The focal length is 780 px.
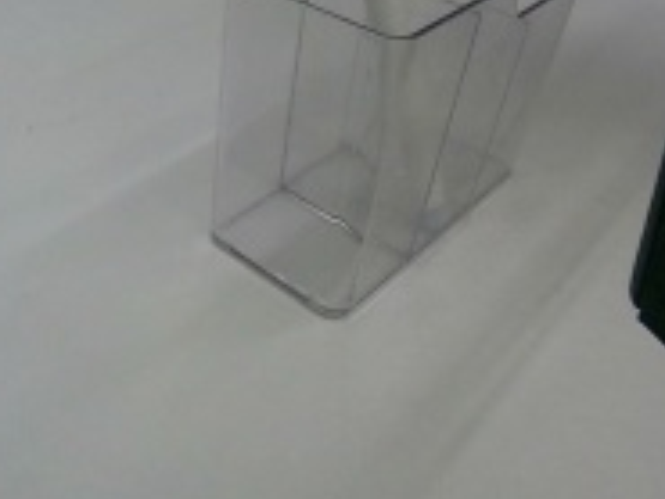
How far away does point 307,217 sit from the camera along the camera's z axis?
247mm

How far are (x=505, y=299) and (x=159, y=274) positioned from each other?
0.390ft

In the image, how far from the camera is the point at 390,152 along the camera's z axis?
8.81 inches

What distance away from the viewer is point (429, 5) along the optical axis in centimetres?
26.0

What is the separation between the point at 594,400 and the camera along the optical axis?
0.841ft

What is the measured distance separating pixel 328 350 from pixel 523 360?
0.06 metres

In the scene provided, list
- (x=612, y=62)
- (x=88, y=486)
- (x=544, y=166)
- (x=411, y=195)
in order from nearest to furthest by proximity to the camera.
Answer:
(x=88, y=486)
(x=411, y=195)
(x=544, y=166)
(x=612, y=62)

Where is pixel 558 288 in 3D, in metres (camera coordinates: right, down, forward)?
(0.077, 0.013, 0.292)

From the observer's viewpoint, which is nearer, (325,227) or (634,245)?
(325,227)

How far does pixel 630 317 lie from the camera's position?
285mm

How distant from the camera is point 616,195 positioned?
341 millimetres

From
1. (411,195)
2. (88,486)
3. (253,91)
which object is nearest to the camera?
(88,486)

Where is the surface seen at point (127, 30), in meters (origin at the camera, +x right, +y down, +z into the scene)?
(-0.108, -0.116, 0.396)

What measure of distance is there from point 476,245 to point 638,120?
0.14 meters

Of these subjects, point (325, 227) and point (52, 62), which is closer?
point (325, 227)

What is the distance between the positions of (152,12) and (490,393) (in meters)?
0.28

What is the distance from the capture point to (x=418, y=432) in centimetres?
23.6

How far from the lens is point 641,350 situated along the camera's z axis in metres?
0.28

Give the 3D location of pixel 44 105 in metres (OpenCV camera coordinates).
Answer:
(-0.130, -0.065, 0.334)

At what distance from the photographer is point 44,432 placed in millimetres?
213

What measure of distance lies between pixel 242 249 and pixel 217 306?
0.03m

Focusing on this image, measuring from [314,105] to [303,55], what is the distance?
0.049 ft

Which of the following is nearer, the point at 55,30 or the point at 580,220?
the point at 580,220
